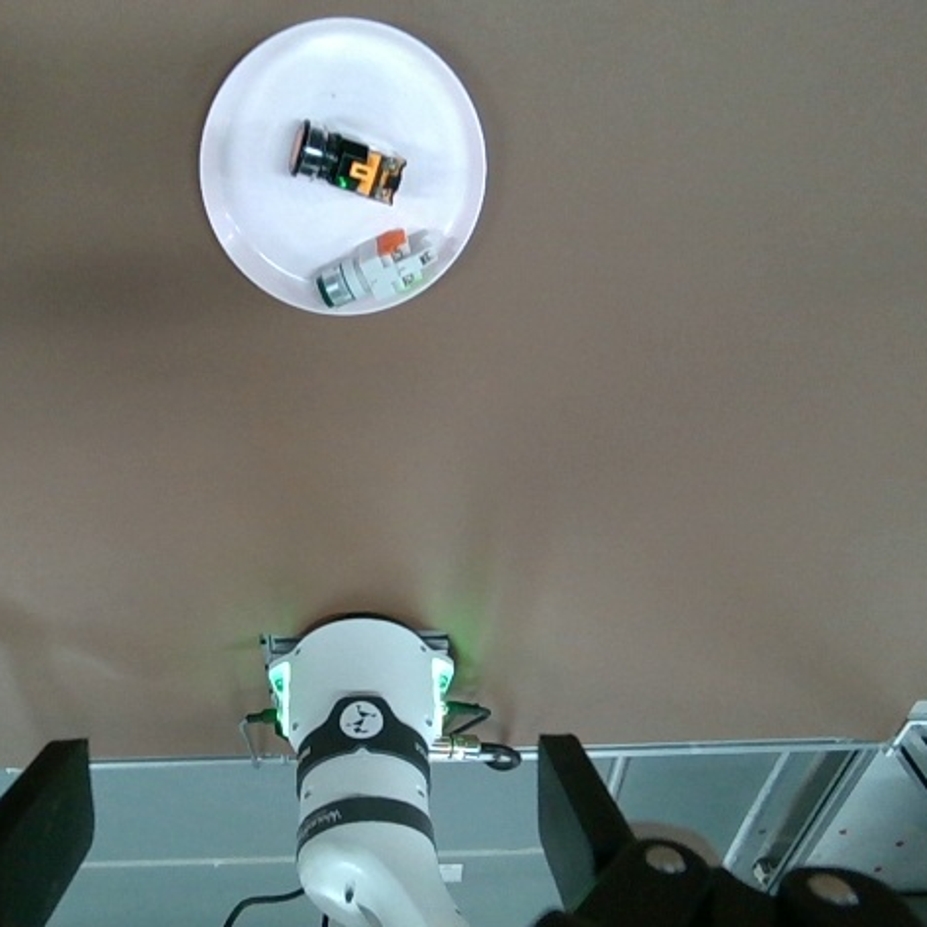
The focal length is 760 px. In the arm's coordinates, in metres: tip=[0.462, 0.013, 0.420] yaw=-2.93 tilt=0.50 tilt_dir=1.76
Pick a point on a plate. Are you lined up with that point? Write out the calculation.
Plate: at (352, 77)
Where the gripper would land: (344, 203)
Error right in the picture ≈ 0.007 m
Error up in the picture ≈ 0.075 m
Picture right, in the arm's axes = (cos(yaw), sin(yaw)) = (cos(-2.93), sin(-2.93)) = (-0.978, -0.210)
Picture up, in the arm's axes = (-sin(yaw), cos(yaw)) = (0.210, -0.978)
Move = error right × picture right + error up × picture up = 0.007 × (-0.978, -0.210) + 0.075 × (0.210, -0.978) = (0.009, -0.075) m
Target = tip + move = (0.462, 0.013) + (0.009, -0.075) = (0.471, -0.062) m
Distance to move = √(0.009² + (-0.075)²) = 0.076 m
Lined up (within 0.02 m)? 0.076 ≥ 0.02, so no
